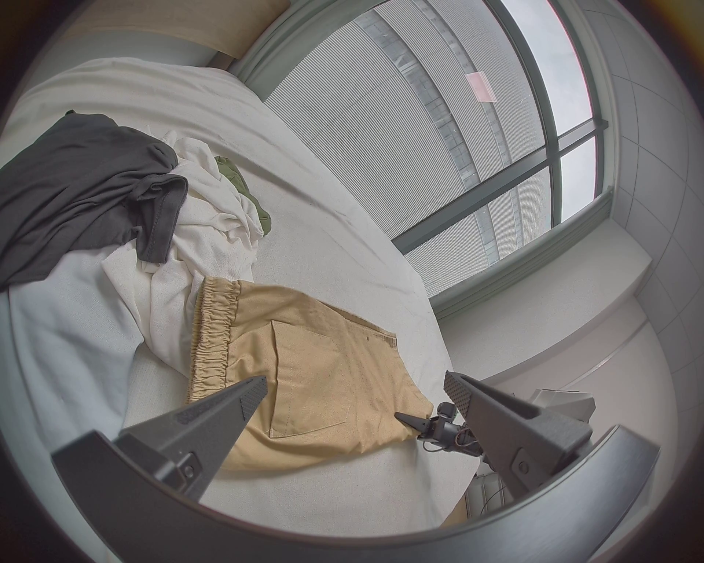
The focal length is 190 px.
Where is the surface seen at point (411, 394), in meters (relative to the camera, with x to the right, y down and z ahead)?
(0.142, 0.265, 0.398)

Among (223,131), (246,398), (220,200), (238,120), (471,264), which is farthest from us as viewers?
(471,264)

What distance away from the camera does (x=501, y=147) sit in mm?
957

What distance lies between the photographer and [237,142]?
1.132 ft

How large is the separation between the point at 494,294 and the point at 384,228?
144.2 centimetres

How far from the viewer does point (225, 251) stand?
0.173 meters

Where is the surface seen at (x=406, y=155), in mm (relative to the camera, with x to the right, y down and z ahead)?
(348, -787, 1031)

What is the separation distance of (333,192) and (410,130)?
0.685 metres

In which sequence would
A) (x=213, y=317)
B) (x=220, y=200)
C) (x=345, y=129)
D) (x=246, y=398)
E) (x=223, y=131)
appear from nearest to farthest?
(x=246, y=398)
(x=213, y=317)
(x=220, y=200)
(x=223, y=131)
(x=345, y=129)

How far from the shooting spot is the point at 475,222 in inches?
52.63

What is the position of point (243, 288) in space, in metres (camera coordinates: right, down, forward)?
(-0.097, 0.006, 0.159)

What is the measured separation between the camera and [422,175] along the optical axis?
112.5 centimetres

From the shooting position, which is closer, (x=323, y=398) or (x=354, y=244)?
(x=323, y=398)

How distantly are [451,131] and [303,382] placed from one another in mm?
1447

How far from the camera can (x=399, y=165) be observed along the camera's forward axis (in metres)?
1.075

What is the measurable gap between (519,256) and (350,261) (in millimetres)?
1789

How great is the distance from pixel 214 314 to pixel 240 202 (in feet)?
0.581

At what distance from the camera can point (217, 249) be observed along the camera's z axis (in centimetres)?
16.3

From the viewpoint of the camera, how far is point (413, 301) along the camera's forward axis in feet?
3.073

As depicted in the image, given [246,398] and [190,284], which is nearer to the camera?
[246,398]

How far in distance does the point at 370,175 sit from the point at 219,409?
1.294 m

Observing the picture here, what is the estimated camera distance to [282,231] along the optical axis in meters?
0.356

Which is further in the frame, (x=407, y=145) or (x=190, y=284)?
(x=407, y=145)
